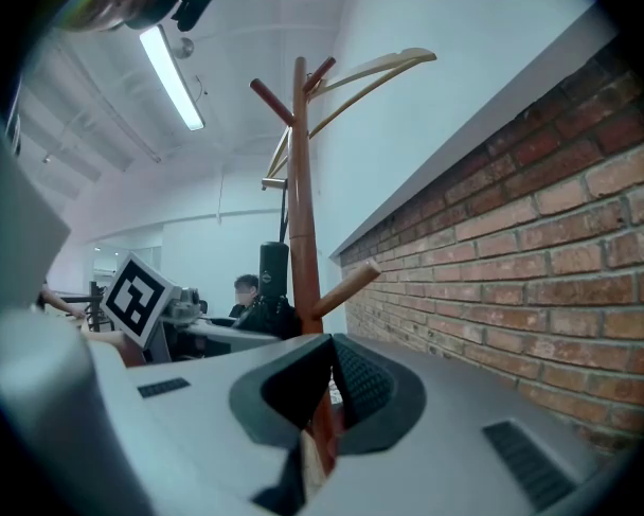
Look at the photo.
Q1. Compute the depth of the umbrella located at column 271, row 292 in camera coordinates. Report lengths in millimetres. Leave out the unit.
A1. 172

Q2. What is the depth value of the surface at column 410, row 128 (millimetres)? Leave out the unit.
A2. 332

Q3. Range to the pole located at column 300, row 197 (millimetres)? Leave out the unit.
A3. 192

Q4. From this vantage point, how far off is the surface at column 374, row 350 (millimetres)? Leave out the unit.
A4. 75

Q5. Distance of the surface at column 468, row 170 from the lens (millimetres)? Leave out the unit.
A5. 299

